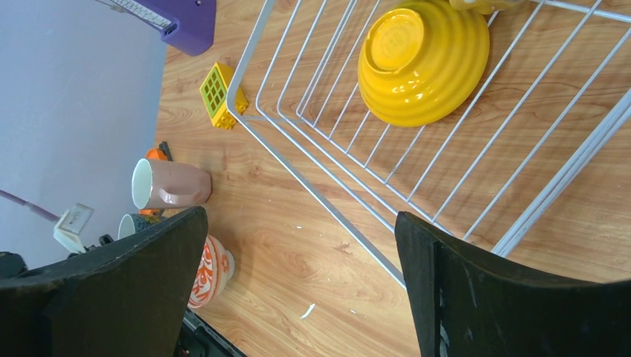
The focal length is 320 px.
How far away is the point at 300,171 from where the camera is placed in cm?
43.0

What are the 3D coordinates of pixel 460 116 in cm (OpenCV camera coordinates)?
(13.8, -5.6, 29.7)

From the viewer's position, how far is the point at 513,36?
10.74 inches

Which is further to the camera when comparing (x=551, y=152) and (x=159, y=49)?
(x=159, y=49)

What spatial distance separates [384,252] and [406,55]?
0.645 ft

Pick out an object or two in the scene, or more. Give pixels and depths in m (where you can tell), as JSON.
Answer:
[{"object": "pinkish cup", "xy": [167, 184], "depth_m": 0.499}, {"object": "white wire dish rack", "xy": [320, 193]}, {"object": "plain yellow bowl", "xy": [420, 59], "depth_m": 0.255}]

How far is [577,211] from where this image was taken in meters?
0.236

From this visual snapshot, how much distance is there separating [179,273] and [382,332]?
27.7 centimetres

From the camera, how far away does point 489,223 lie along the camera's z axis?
0.273 meters

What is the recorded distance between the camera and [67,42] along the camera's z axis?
65.7cm

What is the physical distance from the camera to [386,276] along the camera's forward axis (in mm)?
335

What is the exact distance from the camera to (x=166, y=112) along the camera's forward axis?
0.736 metres

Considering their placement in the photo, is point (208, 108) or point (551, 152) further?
point (208, 108)

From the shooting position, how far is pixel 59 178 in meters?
0.677

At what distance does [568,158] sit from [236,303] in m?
0.460

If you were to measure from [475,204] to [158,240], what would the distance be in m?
0.265

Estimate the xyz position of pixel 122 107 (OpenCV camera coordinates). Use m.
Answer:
(-0.445, -0.162, 0.742)

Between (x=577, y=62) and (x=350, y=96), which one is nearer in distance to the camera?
(x=577, y=62)
